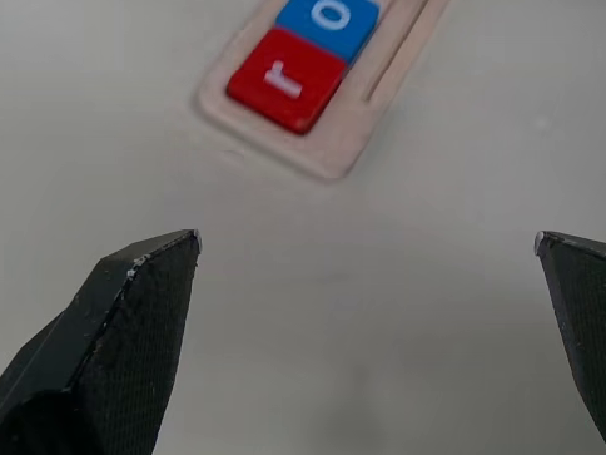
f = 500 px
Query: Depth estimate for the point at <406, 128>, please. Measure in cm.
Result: Approximately 17.6 cm
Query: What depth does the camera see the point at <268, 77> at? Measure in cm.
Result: Approximately 16.7 cm
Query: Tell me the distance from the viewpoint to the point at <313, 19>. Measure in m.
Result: Approximately 0.175 m
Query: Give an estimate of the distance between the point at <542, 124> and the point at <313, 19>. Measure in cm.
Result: Approximately 9.4 cm
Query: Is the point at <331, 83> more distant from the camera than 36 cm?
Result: No
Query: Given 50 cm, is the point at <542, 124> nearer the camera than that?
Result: Yes
